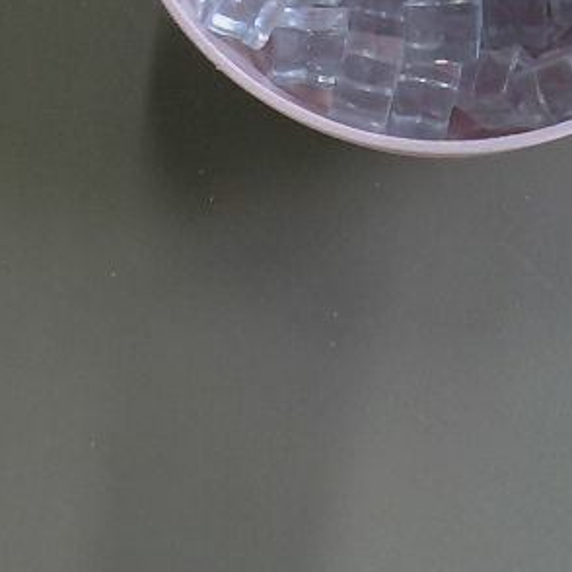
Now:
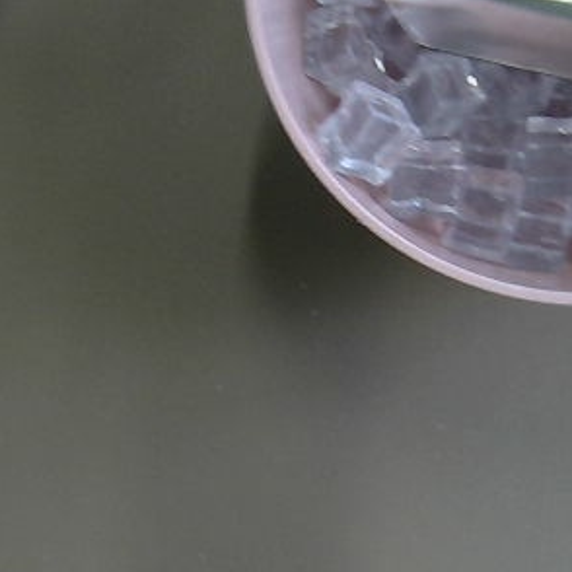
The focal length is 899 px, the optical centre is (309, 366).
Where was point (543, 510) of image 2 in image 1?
[439, 403]
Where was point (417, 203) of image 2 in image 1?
[301, 73]
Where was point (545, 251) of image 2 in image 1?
[428, 123]
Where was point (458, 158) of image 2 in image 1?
[342, 24]
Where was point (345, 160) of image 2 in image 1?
[218, 18]
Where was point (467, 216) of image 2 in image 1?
[352, 85]
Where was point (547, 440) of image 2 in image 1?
[445, 332]
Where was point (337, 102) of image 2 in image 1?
out of view
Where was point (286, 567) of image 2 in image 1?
[179, 459]
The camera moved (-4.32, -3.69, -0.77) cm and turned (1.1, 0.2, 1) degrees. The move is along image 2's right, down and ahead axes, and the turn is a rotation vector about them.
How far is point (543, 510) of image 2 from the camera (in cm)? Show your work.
Same point in image 1: (439, 403)
Lens distortion: small
With the camera's turn undone = (439, 403) rotated by (-1.1, -0.2, -1) degrees = (437, 418)
Disparity in x = 437 - 543 = -106 px
Pixels from centre = 437 - 309 = 128 px
Depth = (focal length × move right - pixels from centre × move ahead) / disparity = (899 × (-4.32) - 128 × (-0.77)) / (-106) = (-3883.68 - (-98.56)) / (-106) = -3785.12 / (-106) = 35.7 cm
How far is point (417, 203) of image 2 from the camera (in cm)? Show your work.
Same point in image 1: (301, 73)
Lens distortion: small
With the camera's turn undone = (301, 73) rotated by (-1.1, -0.2, -1) degrees = (293, 92)
Disparity in x = 293 - 417 = -124 px
Pixels from centre = 293 - 309 = -16 px
Depth = (focal length × move right - pixels from centre × move ahead) / disparity = (899 × (-4.32) - (-16) × (-0.77)) / (-124) = (-3883.68 - 12.32) / (-124) = -3896 / (-124) = 31.4 cm
